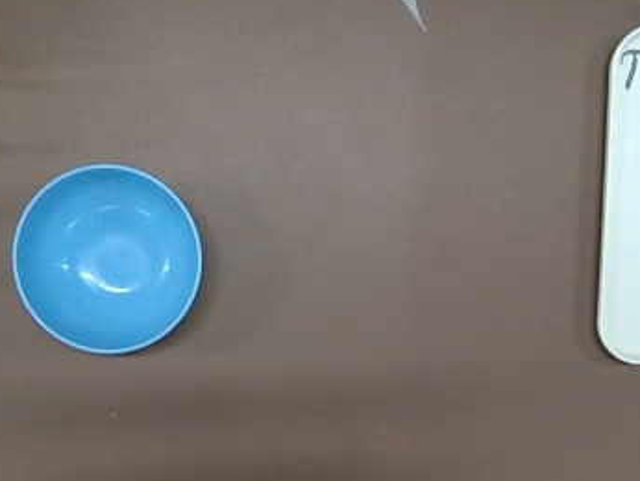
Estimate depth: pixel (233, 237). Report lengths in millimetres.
558 mm
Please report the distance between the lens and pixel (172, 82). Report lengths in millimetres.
556 mm
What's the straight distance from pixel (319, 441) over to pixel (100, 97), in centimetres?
31.7 cm
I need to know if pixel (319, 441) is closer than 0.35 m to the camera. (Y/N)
N
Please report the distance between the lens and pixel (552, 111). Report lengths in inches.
22.9 in
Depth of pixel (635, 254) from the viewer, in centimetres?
58.6 cm
